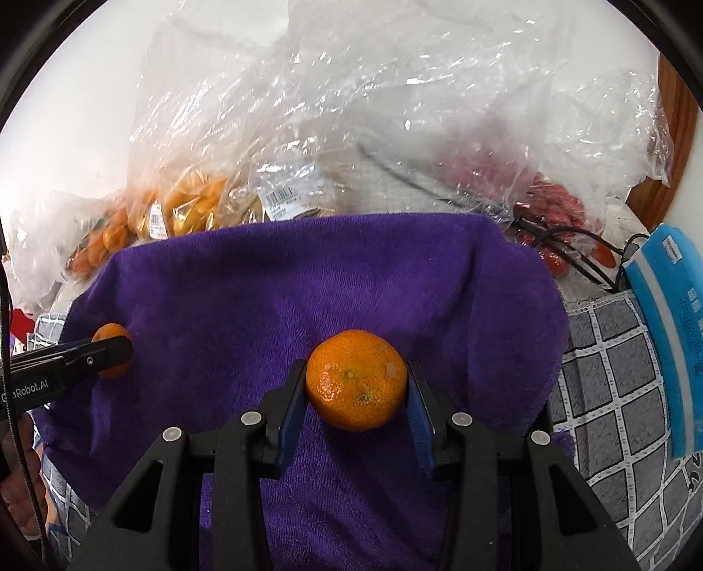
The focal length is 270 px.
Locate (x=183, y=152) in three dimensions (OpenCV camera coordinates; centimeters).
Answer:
(-16.4, -14.0, 19.1)

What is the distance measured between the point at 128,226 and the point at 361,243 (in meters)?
0.326

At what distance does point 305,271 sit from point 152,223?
20.6cm

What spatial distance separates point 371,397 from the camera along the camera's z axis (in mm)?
95

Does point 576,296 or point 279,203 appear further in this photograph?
point 279,203

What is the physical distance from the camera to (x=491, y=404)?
0.101 metres

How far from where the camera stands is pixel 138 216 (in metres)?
0.240

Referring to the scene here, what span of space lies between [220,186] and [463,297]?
227 millimetres

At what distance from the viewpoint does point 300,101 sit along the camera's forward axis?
13.6cm

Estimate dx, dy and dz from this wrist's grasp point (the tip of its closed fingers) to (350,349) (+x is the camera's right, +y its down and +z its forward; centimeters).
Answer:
(-0.4, -1.7, -2.4)

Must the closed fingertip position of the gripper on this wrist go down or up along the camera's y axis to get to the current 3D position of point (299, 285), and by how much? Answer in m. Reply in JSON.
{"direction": "up", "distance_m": 0.045}

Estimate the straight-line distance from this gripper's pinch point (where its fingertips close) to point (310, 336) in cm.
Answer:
3.5

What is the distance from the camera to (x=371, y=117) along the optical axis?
12.2cm

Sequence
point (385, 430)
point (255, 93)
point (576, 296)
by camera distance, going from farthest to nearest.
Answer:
point (255, 93) → point (576, 296) → point (385, 430)

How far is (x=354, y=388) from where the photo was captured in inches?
3.75

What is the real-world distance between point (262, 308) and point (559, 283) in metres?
0.201

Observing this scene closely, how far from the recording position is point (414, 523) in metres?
0.085

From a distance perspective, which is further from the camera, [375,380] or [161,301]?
[161,301]

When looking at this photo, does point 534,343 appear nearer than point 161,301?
Yes

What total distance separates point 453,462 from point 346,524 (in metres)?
0.069

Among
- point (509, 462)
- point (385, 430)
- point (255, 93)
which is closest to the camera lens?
point (509, 462)

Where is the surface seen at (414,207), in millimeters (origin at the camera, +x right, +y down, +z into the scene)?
(38, -61, 171)

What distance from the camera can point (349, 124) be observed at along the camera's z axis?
0.423 feet

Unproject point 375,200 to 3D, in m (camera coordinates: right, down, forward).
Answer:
(0.012, -0.064, 0.168)

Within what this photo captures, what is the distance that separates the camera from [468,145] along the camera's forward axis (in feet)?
0.398

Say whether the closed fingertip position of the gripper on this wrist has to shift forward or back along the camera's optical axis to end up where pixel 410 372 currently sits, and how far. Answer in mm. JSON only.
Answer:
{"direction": "back", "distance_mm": 23}

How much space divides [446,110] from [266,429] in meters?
0.156
